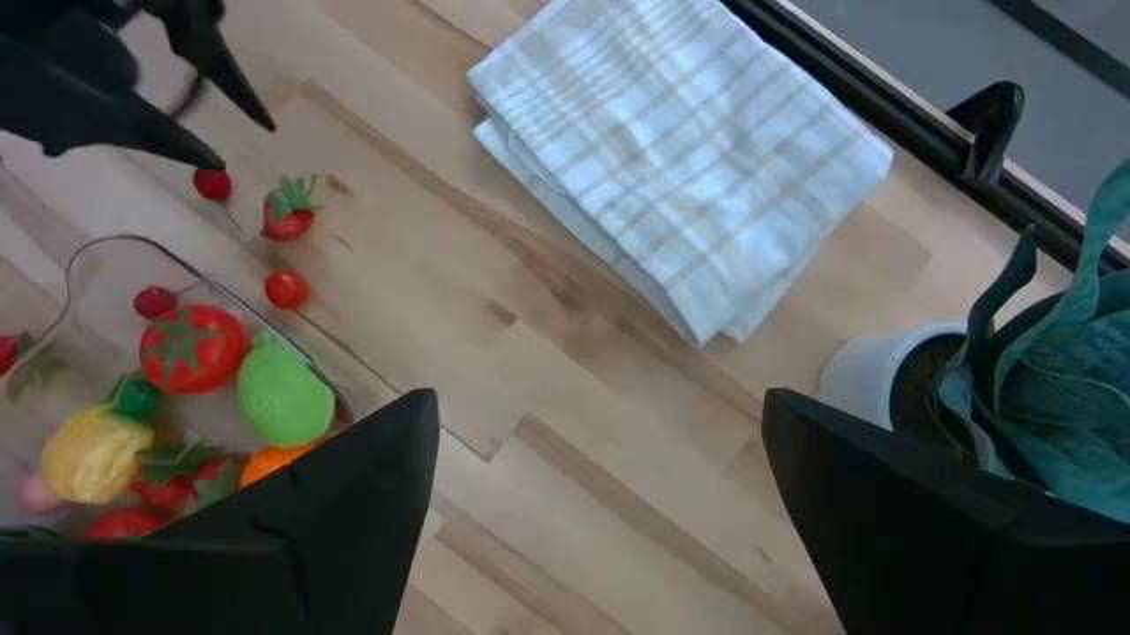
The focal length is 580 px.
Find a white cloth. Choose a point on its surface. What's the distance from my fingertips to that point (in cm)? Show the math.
Where the fingertips would meet: pixel (617, 413), depth ≈ 10.9 cm
White cloth: pixel (693, 156), depth ≈ 38.7 cm
Ahead = object depth - fingertip depth = 38.7 - 10.9 = 27.8 cm
Right of the fingertips ≈ 7.8 cm
Down from the fingertips ≈ -12.6 cm
Total distance = √(ahead² + right² + down²) = √(27.8² + 7.8² + (-12.6)²) = 31.5 cm
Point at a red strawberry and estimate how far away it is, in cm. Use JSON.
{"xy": [154, 300], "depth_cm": 36.2}
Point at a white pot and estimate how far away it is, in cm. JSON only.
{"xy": [857, 378], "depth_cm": 34.9}
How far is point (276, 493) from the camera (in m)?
0.065
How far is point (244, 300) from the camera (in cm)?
38.0
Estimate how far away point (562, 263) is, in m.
0.395
